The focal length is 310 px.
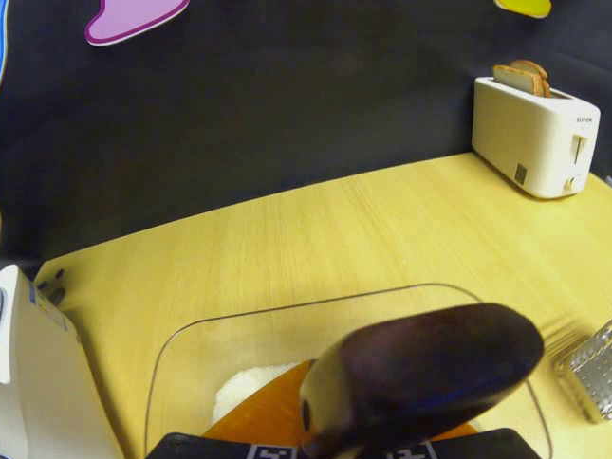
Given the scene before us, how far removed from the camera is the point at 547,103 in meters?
0.268

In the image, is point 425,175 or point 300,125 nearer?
point 300,125

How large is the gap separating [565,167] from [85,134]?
63.7 cm

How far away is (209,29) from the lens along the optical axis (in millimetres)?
244

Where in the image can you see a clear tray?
(194, 341)

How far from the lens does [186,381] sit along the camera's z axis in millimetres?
253

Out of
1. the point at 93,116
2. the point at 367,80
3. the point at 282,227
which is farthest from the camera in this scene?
the point at 282,227

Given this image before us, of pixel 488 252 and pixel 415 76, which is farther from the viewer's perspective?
pixel 415 76

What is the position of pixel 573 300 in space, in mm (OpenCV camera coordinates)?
(287, 85, 226)

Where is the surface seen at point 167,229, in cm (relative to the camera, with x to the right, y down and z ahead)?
(-23.4, -0.2, 47.8)

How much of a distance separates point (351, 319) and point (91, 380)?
1.012ft

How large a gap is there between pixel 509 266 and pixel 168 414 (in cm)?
40.5

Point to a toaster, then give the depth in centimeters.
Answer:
(535, 135), 30.6 centimeters

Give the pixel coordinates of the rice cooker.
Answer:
[32,398]

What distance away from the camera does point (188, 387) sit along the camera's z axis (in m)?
0.247

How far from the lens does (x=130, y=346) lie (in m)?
0.298

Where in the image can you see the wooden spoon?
(417, 379)

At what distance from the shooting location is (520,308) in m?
0.244

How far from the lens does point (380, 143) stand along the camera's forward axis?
0.435m

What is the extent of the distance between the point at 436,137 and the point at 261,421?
0.495m

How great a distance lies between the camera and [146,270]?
405 millimetres
